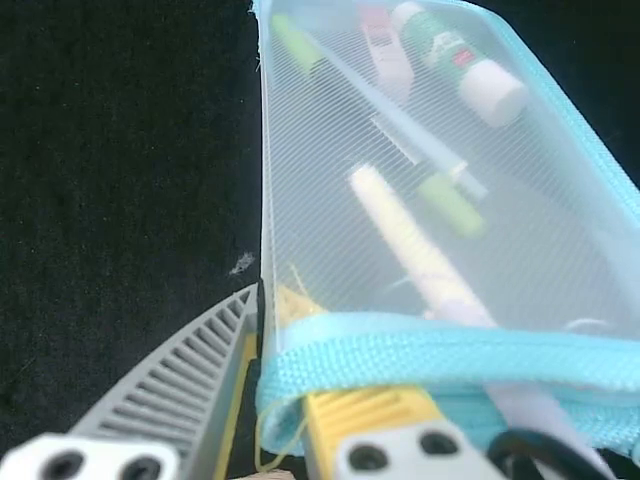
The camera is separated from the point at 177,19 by 22.7 centimetres.
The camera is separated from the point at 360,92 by 21.5 centimetres.
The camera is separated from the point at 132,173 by 23.9 centimetres.
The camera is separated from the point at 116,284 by 24.8 centimetres.
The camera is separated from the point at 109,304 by 25.0 centimetres.
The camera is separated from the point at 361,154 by 19.8 centimetres.
